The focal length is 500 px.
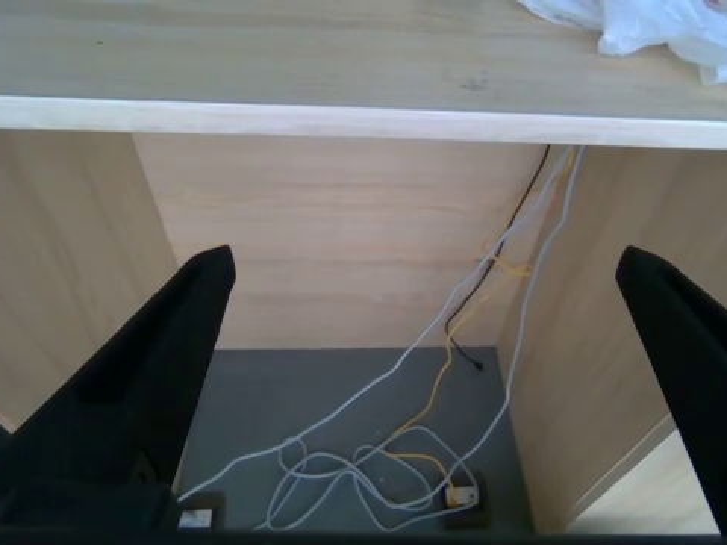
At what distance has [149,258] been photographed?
2.970 feet

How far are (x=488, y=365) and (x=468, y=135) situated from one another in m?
1.048

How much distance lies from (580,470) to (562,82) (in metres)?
0.732

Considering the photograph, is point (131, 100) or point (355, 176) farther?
point (355, 176)

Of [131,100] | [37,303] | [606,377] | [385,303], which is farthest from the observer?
[385,303]

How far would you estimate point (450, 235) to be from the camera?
996 millimetres

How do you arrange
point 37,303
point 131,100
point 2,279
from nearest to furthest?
point 131,100, point 2,279, point 37,303

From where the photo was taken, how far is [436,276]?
108.0 cm

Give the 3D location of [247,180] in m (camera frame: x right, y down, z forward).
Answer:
(-0.197, -0.156, 0.896)

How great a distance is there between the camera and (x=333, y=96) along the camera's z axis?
0.271m

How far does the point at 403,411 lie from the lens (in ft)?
3.817

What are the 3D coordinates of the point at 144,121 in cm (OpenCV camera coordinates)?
(-10.9, -7.5, 26.5)

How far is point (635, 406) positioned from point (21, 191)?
0.797 meters

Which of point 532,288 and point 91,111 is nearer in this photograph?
point 91,111

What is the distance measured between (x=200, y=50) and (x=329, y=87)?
0.293 feet

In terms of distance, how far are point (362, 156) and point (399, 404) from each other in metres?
0.596

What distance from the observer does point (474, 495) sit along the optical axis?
41.24 inches

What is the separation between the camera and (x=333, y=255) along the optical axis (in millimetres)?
1029

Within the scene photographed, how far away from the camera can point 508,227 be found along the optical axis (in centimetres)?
97.6

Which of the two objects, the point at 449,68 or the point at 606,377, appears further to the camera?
the point at 606,377

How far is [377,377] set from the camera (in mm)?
1218

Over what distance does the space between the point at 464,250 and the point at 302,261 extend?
0.328 metres

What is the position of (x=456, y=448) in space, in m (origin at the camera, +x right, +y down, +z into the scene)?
(0.208, 0.392, 1.112)
